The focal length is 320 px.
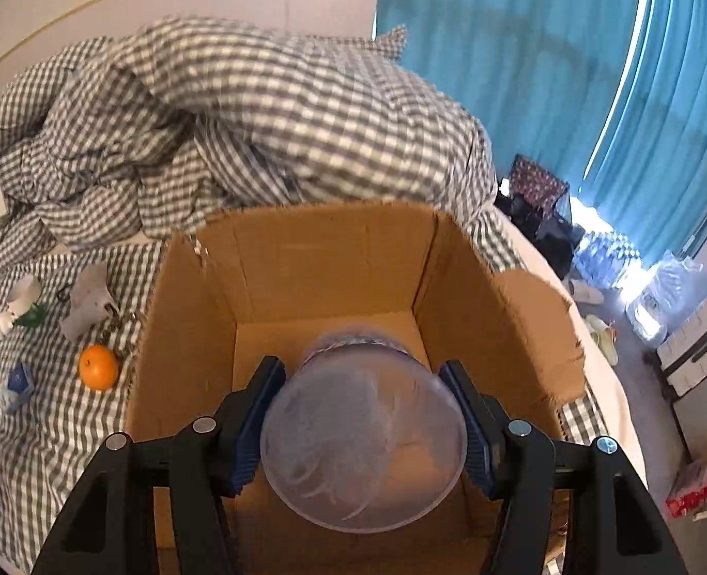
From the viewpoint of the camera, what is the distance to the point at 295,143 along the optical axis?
25.5 cm

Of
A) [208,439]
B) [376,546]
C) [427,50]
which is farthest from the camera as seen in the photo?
[427,50]

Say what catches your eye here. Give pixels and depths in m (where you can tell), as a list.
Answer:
- open cardboard box [332,255]: 0.308 m
- clear plastic jar [363,436]
- crumpled grey checked quilt [239,110]: 0.253 m
- small blue packet [17,384]

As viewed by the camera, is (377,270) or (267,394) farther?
(377,270)

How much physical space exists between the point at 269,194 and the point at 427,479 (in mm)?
316

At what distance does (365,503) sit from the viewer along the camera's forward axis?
76mm

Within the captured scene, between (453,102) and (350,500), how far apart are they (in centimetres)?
44.7

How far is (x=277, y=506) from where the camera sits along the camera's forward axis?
233mm

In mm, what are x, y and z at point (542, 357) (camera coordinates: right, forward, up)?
(121, 176, -45)

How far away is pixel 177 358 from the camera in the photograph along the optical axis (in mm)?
216

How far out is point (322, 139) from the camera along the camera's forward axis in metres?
0.255

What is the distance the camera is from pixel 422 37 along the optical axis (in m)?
1.020

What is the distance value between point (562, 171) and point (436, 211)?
2.020 meters

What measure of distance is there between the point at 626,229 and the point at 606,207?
213 millimetres

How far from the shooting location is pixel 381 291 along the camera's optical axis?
0.354 metres

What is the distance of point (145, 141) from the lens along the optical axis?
13.96 inches

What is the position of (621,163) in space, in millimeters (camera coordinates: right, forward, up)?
(1694, 1374, 782)

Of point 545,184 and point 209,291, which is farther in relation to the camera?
point 545,184
